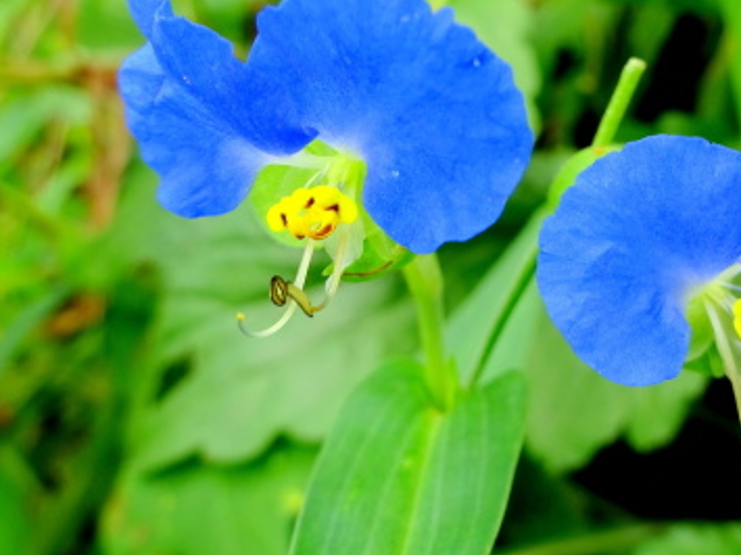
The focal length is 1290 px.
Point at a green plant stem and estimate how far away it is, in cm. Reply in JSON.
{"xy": [598, 142], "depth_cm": 7.7}
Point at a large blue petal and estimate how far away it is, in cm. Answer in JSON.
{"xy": [401, 105], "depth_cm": 7.0}
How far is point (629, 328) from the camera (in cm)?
7.1
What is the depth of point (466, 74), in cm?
6.7
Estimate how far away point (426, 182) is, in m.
0.071
